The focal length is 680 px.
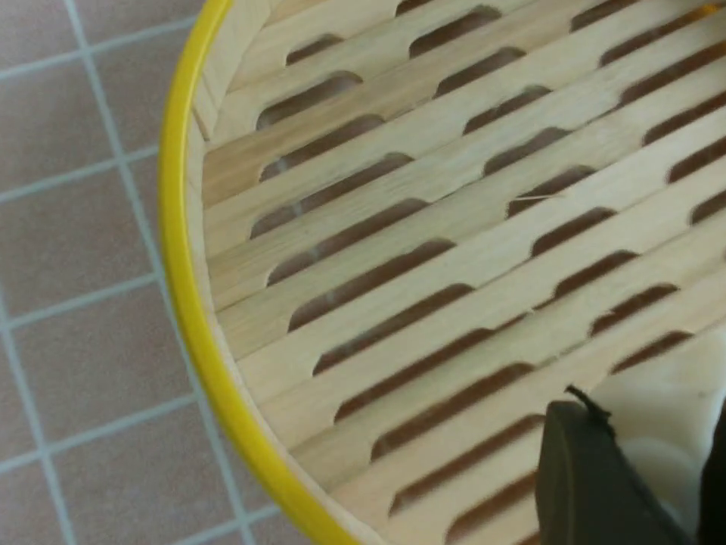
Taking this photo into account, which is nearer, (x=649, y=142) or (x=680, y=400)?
(x=680, y=400)

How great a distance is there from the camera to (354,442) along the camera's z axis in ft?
0.601

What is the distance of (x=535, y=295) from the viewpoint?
0.635ft

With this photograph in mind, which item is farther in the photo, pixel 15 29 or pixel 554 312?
pixel 15 29

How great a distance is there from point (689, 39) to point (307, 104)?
0.392ft

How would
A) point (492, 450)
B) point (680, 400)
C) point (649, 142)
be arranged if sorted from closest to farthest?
point (680, 400)
point (492, 450)
point (649, 142)

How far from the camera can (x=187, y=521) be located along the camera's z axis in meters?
0.202

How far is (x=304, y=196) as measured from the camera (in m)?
0.196

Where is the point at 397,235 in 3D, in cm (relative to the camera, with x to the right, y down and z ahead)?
(1.0, -1.1, 19.4)

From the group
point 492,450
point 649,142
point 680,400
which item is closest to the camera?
point 680,400

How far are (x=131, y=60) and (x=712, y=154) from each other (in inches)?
7.25

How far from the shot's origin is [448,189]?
19.8 cm

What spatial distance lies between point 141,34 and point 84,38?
18 millimetres

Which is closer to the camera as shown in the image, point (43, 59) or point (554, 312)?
point (554, 312)

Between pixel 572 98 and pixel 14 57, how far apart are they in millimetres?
174

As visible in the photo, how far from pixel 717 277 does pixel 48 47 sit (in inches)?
8.56

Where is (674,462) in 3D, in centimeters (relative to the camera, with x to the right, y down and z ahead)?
(4.8, 2.9, 10.5)

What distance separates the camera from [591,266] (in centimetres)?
19.9

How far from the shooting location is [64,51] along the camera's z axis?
22.1 centimetres

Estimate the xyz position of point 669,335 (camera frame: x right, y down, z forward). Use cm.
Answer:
(8.8, 1.8, 19.5)

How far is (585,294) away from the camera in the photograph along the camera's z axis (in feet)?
0.640

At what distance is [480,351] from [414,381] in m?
0.020

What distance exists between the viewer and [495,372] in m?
0.190
